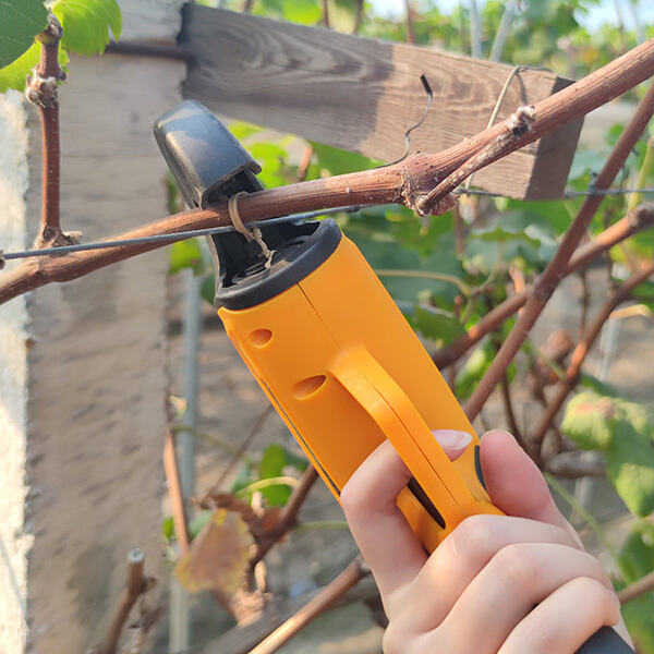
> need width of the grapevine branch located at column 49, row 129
About 0.9 centimeters
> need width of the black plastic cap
About 4.0 centimeters
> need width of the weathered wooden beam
About 9.2 centimeters
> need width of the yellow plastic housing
About 8.5 centimeters
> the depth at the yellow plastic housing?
About 54.2 centimeters
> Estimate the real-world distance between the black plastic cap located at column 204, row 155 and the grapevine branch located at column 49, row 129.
About 9.6 centimeters
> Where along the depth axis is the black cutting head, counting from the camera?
About 55.6 centimeters
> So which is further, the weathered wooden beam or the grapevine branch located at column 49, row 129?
The weathered wooden beam
